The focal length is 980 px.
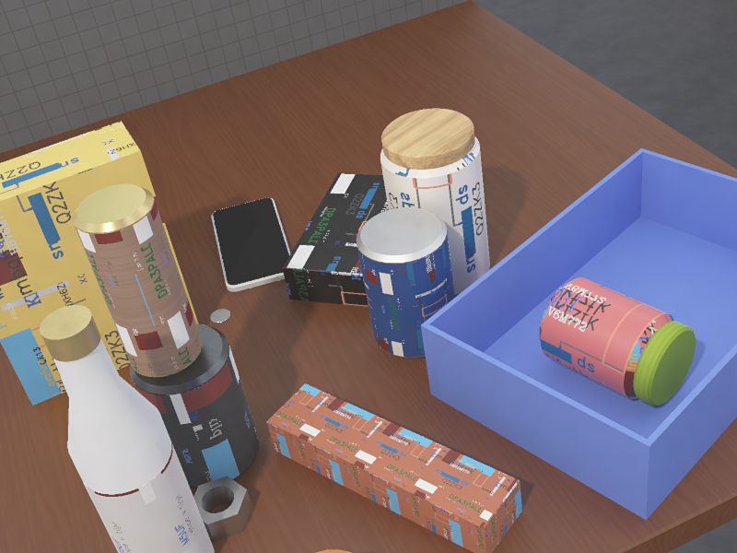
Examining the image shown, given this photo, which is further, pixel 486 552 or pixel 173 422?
pixel 173 422

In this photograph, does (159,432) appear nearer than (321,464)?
Yes

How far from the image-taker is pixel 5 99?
1.206 metres

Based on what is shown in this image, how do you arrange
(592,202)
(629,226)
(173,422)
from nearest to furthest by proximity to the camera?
1. (173,422)
2. (592,202)
3. (629,226)

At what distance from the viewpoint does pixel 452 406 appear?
780mm

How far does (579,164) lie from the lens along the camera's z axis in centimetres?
102.6

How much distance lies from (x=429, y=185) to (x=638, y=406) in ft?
0.793

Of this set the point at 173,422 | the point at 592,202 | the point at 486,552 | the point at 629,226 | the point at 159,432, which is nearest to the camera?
the point at 159,432

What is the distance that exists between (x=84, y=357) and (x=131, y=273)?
87 millimetres

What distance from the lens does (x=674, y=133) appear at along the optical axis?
1046 mm

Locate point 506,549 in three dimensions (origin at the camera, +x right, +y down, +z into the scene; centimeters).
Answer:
(9.4, 18.7, 66.8)

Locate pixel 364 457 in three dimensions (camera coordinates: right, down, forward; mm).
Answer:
(-3, 131, 705)

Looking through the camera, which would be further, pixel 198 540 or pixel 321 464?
pixel 321 464

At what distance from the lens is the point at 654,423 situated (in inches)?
28.82

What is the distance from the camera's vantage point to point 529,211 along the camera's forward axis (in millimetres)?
973

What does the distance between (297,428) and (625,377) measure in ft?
0.811

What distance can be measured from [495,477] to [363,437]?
0.105 metres

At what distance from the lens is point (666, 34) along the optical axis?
268.2 cm

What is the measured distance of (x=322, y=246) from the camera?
911 millimetres

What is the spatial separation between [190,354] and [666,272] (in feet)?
1.417

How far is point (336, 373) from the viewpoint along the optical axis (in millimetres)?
829

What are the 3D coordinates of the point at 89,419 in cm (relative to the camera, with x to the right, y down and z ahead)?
(-16.6, 8.5, 58.1)

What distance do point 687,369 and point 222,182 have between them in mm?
571
